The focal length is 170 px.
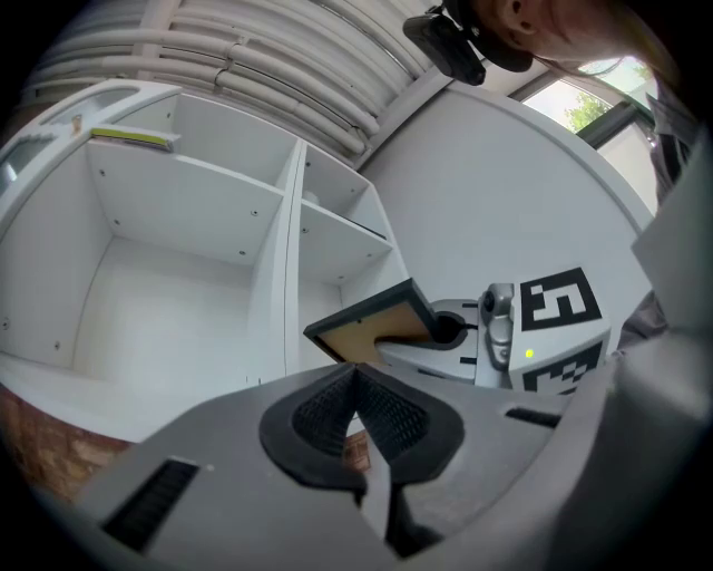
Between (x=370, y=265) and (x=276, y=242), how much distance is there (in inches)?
12.13

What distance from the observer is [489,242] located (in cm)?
52.3

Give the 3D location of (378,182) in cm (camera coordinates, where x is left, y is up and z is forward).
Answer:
(-16.1, 72.8, 109.3)

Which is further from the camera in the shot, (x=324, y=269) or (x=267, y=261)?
(x=324, y=269)

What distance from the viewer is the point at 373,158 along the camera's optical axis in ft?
3.924

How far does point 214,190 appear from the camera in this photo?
0.653 feet

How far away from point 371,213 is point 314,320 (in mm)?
376

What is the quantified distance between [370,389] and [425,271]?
2.315ft

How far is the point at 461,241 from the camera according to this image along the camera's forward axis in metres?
0.609

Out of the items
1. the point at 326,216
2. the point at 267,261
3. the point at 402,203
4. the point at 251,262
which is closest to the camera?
the point at 267,261

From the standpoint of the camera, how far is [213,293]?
0.308 metres

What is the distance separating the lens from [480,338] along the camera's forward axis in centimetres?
11.4

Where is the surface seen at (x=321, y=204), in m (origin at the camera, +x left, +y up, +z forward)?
(0.131, 0.303, 0.600)

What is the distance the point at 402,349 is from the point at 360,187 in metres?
0.590

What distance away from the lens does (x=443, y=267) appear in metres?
0.653

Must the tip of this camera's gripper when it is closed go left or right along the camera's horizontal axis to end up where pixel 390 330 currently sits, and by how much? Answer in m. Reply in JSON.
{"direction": "right", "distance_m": 0.025}

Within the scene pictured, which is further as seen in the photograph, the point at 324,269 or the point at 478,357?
the point at 324,269

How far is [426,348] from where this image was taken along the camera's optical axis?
13.6 centimetres

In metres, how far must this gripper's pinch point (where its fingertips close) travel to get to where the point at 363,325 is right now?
0.056

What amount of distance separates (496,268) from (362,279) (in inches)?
18.96

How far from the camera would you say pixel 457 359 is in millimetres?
115

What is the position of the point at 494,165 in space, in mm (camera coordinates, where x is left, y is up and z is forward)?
(-599, 512, 514)

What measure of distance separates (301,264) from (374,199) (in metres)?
0.327

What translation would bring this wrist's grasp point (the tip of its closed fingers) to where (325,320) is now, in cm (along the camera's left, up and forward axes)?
(4.2, 1.2, 7.5)

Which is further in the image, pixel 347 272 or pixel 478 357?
pixel 347 272

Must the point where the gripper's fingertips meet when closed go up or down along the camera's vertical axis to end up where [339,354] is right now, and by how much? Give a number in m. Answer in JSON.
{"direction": "down", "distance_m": 0.042}

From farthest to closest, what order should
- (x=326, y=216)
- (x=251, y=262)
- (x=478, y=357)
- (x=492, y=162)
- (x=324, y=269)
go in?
(x=492, y=162) → (x=324, y=269) → (x=251, y=262) → (x=326, y=216) → (x=478, y=357)
